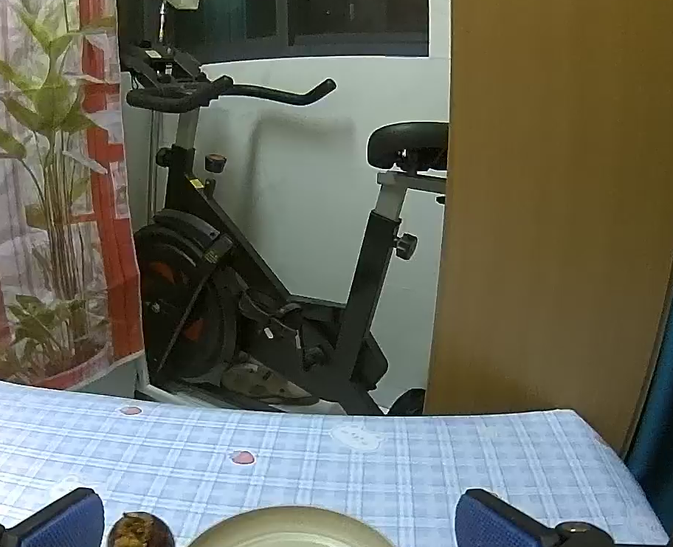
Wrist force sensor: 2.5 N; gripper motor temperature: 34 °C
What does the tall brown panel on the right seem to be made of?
Wood or wood veneer

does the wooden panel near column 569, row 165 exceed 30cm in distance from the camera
Yes

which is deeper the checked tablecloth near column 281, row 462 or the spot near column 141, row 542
The checked tablecloth

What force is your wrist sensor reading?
2.5 N

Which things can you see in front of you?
I can see an exercise bike, a brown panel, a curtain or cloth with a plant print, a window, a covered table, a round dish and a small dark round object.

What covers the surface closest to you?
A blue and white checked cloth

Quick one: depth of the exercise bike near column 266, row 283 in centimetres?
133.2cm

